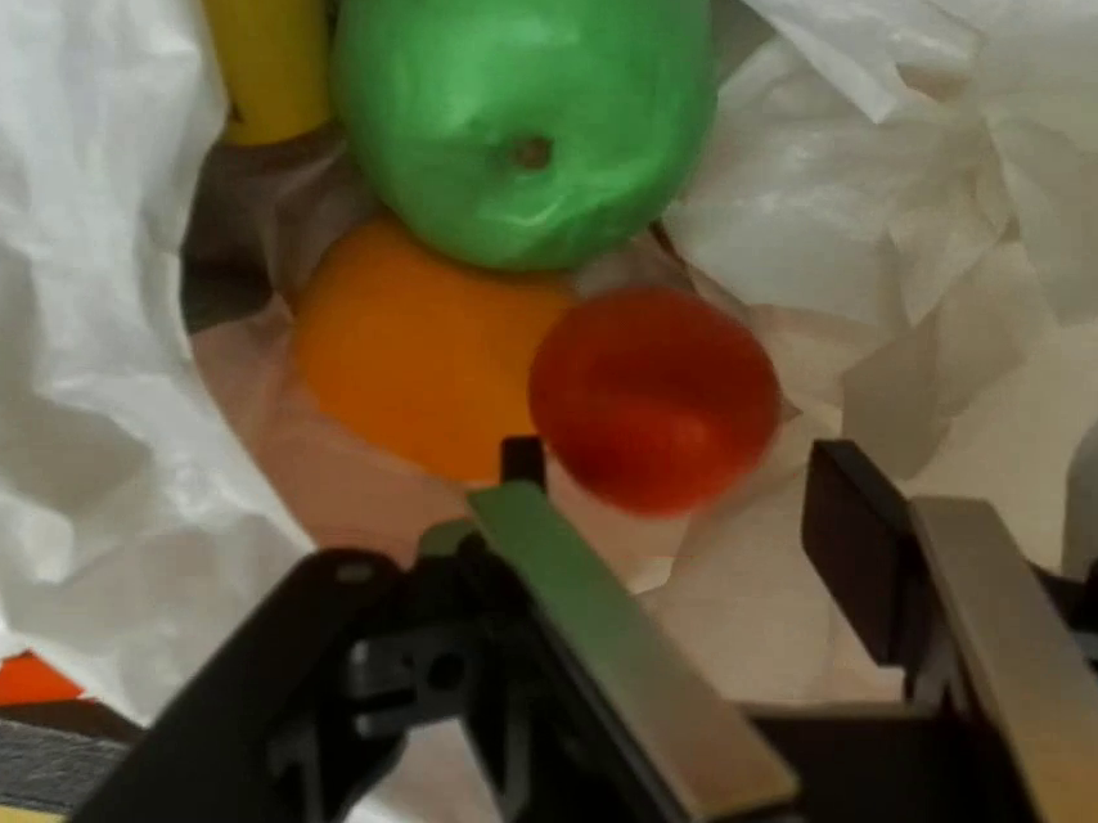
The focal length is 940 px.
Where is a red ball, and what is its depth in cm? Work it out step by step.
Pixel: (651, 381)
Edges: (573, 477), (730, 319)
Apparent size = √((730 − 573)² + (477 − 319)²) = 223 px
Real size ≈ 4.0 cm
Depth = focal length × real size ÷ apparent size = 940 × 4.0 ÷ 223 = 16.9 cm
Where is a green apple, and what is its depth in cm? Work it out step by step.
Pixel: (525, 88)
Edges: (334, 83), (714, 83)
Apparent size = 714 − 334 = 380 px
Real size ≈ 7.4 cm
Depth = focal length × real size ÷ apparent size = 940 × 7.4 ÷ 380 = 18.3 cm
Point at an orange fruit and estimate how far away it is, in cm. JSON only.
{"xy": [422, 325], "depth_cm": 21.3}
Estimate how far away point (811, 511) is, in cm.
17.0
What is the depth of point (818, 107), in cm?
20.8
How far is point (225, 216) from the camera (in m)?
0.238
